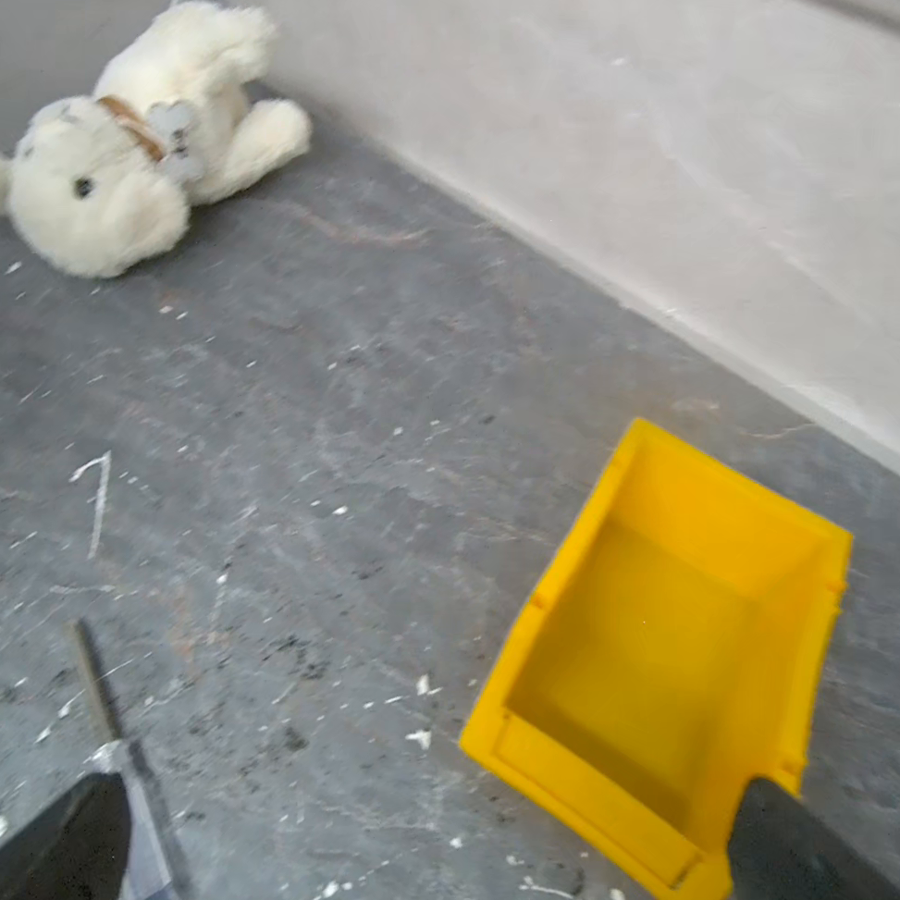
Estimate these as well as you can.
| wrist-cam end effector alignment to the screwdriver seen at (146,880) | 14 centimeters left, then 19 centimeters down |
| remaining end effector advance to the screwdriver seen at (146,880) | 10 centimeters |
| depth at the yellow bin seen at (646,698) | 34 centimeters |
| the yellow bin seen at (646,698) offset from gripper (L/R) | 10 centimeters right |
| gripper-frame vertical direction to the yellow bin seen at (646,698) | down |
